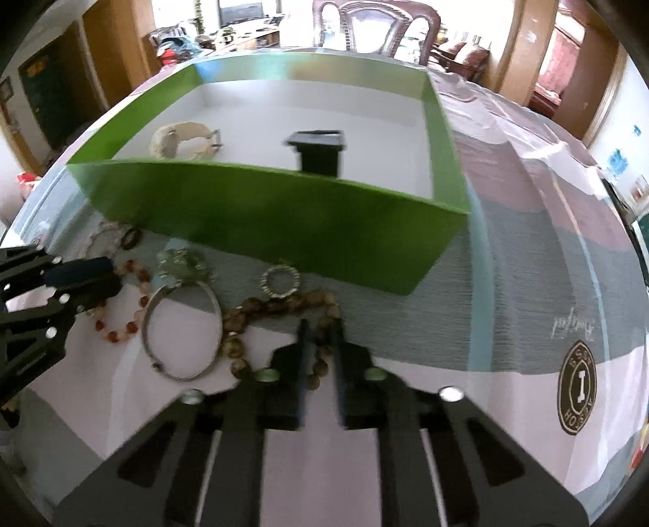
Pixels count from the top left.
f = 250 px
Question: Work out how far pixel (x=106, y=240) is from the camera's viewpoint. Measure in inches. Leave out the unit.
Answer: 6.2

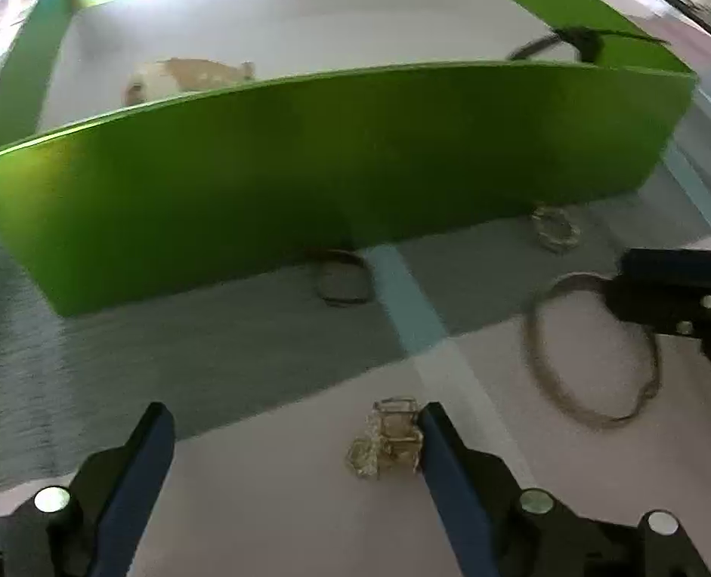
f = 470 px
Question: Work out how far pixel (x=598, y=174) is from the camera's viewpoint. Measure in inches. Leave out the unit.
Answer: 7.1

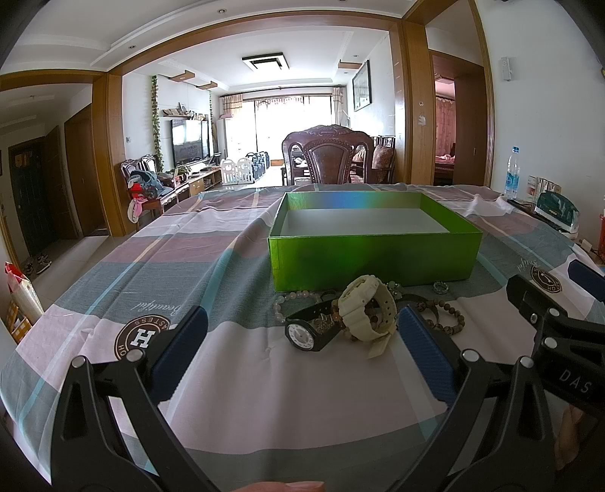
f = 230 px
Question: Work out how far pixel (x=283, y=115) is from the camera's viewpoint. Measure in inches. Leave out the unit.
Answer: 200.8

